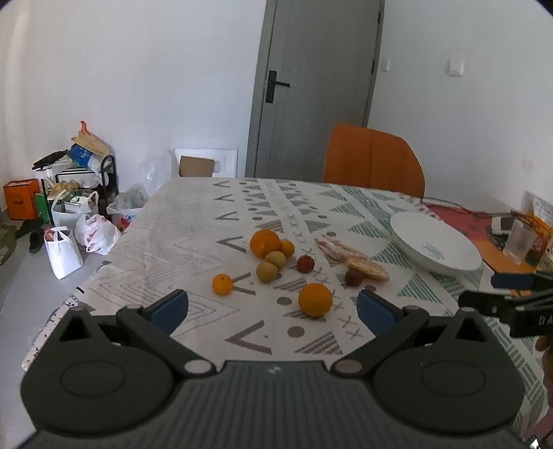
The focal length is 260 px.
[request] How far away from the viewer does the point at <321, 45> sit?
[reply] approx. 144.8 cm
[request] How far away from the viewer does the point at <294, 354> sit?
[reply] approx. 23.1 cm
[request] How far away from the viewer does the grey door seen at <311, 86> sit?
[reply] approx. 160.4 cm
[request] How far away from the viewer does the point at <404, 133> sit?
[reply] approx. 137.1 cm
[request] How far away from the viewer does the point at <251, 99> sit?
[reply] approx. 160.0 cm
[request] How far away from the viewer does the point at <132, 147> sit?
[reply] approx. 160.0 cm
